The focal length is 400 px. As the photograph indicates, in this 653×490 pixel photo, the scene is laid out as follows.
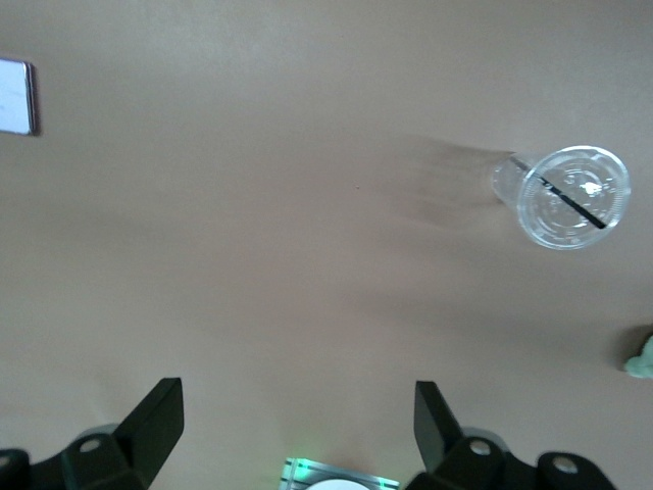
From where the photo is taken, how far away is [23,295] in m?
0.595

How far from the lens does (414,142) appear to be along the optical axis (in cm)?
49.1

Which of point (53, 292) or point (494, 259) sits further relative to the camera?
point (53, 292)

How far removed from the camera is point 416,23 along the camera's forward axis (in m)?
0.450

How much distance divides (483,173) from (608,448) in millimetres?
493

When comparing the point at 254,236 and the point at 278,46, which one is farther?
the point at 254,236

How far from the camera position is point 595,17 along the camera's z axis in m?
0.438

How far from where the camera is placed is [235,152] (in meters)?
0.509

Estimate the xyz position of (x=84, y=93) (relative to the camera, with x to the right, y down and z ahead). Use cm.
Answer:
(-31.1, -19.5, 49.7)

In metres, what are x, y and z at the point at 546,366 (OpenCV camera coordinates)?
(0.321, 0.178, 0.578)

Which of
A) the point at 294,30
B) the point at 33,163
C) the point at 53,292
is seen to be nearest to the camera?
the point at 294,30

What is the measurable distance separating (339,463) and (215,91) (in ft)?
1.985

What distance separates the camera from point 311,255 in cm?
54.6

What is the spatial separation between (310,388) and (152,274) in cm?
29.4

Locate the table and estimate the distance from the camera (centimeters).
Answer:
[295, 400], 62.5 centimeters

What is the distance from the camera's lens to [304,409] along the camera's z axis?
2.065ft

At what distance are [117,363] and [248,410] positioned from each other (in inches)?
8.70

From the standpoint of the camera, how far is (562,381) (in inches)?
22.97
